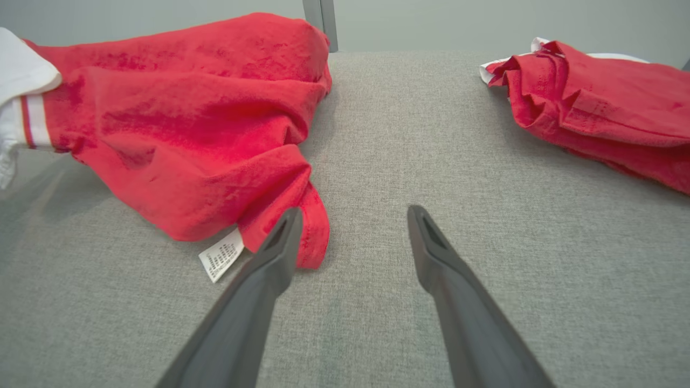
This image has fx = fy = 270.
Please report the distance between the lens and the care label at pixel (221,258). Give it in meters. about 0.170 meters
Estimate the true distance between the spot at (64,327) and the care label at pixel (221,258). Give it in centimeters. about 10.9 centimeters
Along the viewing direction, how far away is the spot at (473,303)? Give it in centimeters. about 6.7 centimeters
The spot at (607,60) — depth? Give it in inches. about 8.0 inches
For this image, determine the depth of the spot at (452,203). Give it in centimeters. about 17.9 centimeters
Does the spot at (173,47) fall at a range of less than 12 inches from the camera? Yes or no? yes
